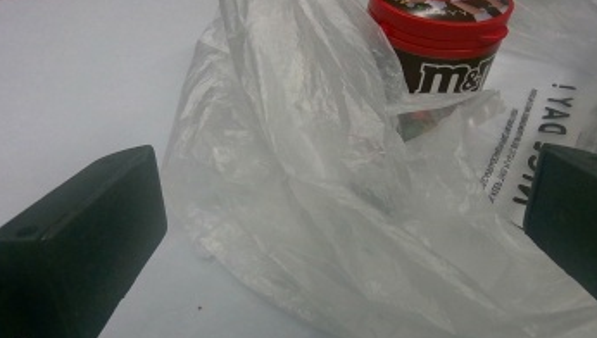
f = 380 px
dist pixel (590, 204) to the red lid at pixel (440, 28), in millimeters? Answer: Somewhere around 109 millimeters.
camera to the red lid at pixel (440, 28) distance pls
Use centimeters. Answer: 14.9 centimeters, roughly.
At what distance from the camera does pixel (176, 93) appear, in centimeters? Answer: The depth is 24.2 centimeters.
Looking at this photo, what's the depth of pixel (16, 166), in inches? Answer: The depth is 7.7 inches.
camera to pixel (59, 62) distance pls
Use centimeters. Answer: It's about 26.7 centimeters away.
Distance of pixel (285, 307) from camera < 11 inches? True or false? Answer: True
